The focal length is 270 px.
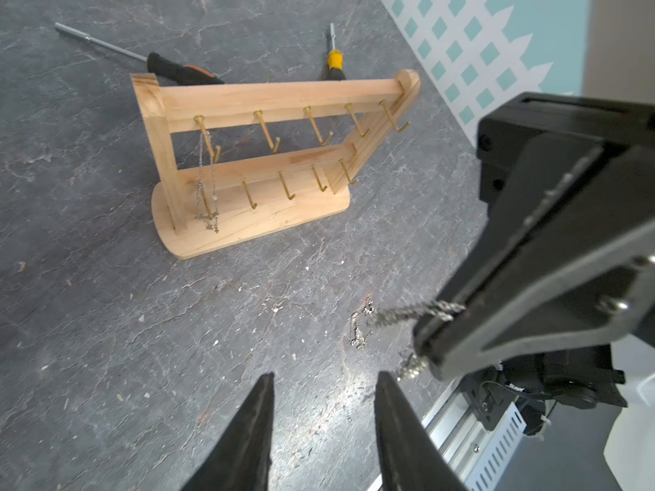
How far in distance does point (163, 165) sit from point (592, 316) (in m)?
0.24

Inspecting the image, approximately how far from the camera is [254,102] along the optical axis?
0.604ft

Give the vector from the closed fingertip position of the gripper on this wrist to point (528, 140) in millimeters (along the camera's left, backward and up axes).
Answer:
(-74, -4, 84)

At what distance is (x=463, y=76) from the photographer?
0.61 m

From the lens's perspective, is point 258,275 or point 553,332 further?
point 258,275

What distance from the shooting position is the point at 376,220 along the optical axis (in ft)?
1.41

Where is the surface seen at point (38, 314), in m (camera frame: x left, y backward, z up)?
(0.262, -0.247, -0.058)

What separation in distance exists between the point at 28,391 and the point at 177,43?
0.41 meters

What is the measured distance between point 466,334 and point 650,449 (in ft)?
2.54

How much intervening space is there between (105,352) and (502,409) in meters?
0.50

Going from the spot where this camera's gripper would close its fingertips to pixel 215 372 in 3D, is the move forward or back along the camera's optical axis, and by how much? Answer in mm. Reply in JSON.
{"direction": "forward", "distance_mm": 192}

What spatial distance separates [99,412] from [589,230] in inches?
13.87

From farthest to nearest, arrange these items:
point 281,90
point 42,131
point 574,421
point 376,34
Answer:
1. point 376,34
2. point 574,421
3. point 42,131
4. point 281,90

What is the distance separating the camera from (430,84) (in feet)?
1.97

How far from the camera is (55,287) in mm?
256

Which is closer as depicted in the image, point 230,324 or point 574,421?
point 230,324

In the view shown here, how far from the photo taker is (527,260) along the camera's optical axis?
0.08 m

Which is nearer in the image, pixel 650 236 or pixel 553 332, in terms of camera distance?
pixel 650 236

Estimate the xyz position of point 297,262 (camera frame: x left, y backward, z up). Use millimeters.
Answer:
(40, -359, -20)

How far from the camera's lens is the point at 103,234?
0.28 meters

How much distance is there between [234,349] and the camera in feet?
0.99

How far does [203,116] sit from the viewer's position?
175 millimetres

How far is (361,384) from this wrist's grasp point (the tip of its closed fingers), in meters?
0.28

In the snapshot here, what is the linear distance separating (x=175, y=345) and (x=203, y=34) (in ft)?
1.36

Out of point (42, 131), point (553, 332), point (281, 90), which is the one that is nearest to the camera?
point (553, 332)

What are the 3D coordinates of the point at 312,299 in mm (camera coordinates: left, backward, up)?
(19, -352, -64)

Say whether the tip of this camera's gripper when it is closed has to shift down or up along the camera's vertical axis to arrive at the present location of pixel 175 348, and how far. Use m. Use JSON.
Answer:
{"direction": "down", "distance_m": 0.050}
